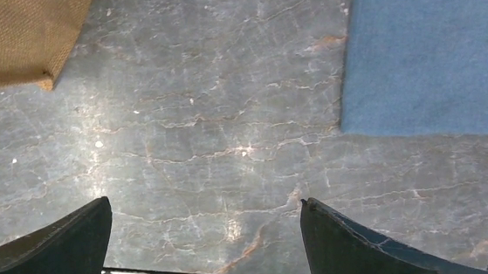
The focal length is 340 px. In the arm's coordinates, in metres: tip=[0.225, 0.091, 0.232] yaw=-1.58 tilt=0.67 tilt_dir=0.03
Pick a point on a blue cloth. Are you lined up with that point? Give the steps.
Blue cloth: at (418, 48)
Going straight down, the gripper lands at: (211, 140)
Gap right in the image ~ 0.194 m
Gap up in the image ~ 0.093 m
Image right, in the arm's axes = (cos(yaw), sin(yaw)) = (cos(-1.58), sin(-1.58)) = (-0.009, -1.000)
Image up, in the arm's axes = (-sin(yaw), cos(yaw)) = (1.000, -0.009)
Move = gap right * image right + gap up * image up = 0.194 * (-0.009, -1.000) + 0.093 * (1.000, -0.009) = (0.091, -0.195) m
Target = tip + move = (0.225, 0.091) + (0.091, -0.195) = (0.316, -0.104) m
Length of the move = sqrt(0.091**2 + (-0.195)**2) = 0.215 m
Lined up (within 0.02 m)? 0.215 >= 0.02, so no
